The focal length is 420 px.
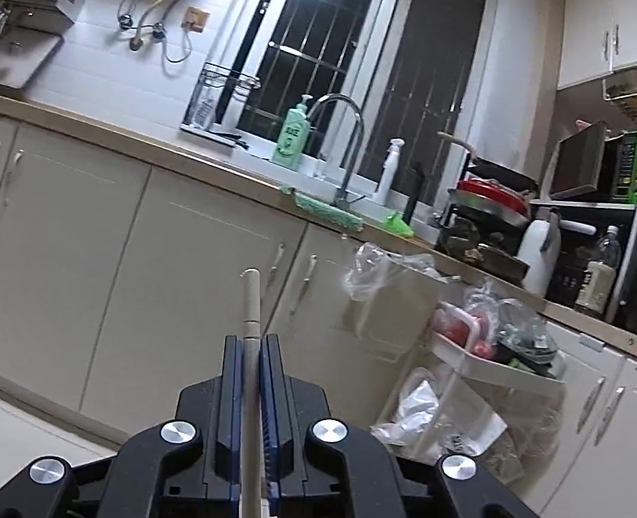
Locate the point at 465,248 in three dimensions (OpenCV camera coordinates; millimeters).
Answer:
(406, -25, 1111)

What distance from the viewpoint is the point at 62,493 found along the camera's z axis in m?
0.06

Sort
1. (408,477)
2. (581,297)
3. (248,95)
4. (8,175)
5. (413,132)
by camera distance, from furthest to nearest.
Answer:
(413,132) > (248,95) > (581,297) > (8,175) > (408,477)

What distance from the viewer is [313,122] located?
1.60 m

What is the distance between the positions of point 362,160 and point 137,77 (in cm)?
91.2

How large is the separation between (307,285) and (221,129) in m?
0.82

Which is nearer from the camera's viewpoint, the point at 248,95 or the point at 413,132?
the point at 248,95

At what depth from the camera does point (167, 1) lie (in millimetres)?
1280

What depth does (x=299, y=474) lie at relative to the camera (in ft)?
0.25

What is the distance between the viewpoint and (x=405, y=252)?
3.243ft

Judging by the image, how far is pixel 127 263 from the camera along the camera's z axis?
0.89 meters

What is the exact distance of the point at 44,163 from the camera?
81.3 cm

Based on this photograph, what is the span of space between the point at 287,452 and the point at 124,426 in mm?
1077

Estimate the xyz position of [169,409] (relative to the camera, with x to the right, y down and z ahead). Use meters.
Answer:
(-0.361, 0.383, 0.962)

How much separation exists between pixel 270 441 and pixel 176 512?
25 millimetres

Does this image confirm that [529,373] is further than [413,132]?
No

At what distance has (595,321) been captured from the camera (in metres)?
0.90

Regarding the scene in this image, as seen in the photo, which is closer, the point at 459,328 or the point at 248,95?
the point at 459,328

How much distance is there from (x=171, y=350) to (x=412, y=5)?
5.499 ft

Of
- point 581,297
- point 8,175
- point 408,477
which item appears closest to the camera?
point 408,477

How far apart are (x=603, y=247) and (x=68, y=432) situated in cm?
156.8

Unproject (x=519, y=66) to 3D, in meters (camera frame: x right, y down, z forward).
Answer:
(0.932, -0.823, 1.587)

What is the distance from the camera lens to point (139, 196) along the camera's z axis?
87.1cm
